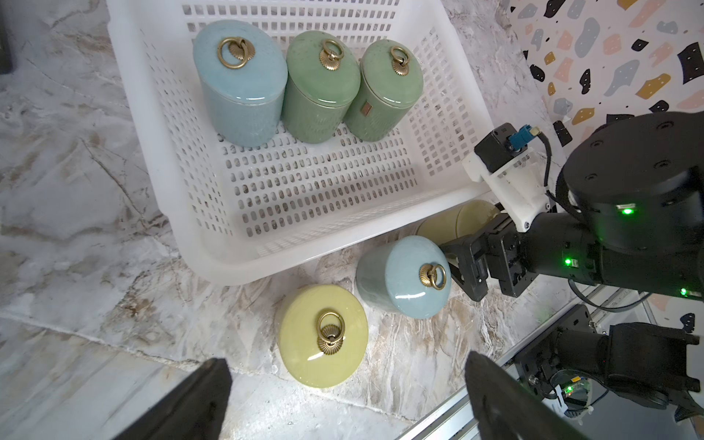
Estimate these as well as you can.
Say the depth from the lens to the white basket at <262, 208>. Approx. 28.9 cm
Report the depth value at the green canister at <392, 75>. Approx. 27.0 cm
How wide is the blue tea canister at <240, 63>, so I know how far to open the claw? Approx. 7.7 cm
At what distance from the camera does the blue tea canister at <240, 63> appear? Approx. 20.9 cm
